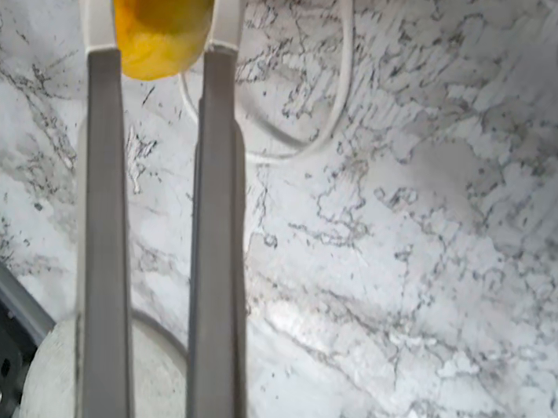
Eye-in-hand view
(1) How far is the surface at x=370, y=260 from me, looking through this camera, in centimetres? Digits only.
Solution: 21
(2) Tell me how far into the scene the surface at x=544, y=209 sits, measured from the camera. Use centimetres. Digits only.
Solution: 19
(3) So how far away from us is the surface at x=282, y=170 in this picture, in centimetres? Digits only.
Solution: 22
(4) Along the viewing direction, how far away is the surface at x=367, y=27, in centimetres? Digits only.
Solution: 21
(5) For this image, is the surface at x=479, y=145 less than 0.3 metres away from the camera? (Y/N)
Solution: Y
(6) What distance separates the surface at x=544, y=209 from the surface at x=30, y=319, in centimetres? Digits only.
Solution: 25
